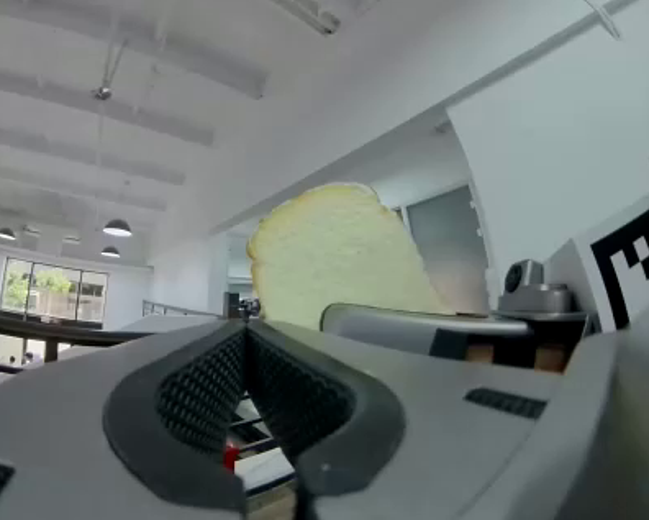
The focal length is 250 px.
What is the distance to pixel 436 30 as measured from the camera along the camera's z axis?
48.87 inches

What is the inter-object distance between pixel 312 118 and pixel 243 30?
1.240 m

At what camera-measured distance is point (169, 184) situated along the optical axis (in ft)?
14.227

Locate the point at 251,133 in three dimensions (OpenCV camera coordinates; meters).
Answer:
(-0.821, -1.509, 2.608)

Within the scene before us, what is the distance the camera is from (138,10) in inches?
43.47

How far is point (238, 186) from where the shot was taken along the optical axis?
2.734 metres

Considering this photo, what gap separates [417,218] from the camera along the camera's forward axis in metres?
3.585

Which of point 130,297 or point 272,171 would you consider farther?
point 130,297

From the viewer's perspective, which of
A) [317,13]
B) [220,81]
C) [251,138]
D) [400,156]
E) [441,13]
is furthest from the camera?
[400,156]

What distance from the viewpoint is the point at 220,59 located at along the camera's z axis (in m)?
1.987

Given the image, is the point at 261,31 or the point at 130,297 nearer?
the point at 261,31

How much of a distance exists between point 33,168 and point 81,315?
13.904 feet

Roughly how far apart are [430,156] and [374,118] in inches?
82.34

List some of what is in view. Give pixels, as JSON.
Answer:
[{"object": "bread", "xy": [336, 256]}]

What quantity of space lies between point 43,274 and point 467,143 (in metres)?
8.651

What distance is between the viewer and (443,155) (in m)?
3.212

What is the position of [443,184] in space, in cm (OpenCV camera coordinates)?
(163.9, -93.7, 327.9)

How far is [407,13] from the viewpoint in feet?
4.410
